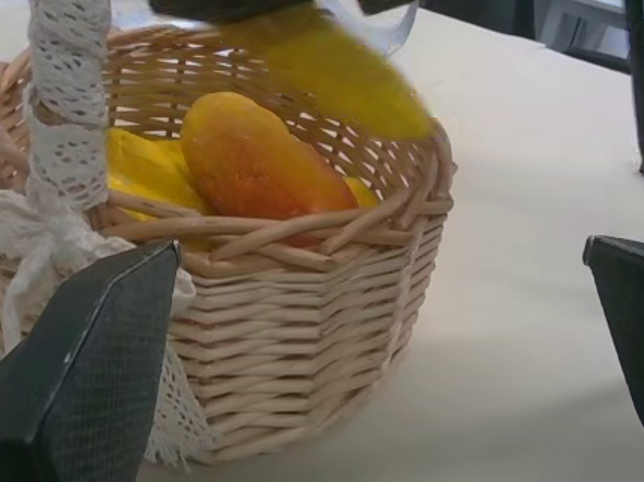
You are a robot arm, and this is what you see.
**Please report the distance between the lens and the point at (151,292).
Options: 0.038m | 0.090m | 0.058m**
0.090m

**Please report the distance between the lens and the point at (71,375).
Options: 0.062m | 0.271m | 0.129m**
0.062m

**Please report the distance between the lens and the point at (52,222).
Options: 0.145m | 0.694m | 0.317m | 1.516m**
0.145m

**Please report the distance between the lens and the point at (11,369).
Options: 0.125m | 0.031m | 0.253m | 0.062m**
0.062m

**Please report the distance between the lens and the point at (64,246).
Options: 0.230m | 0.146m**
0.146m

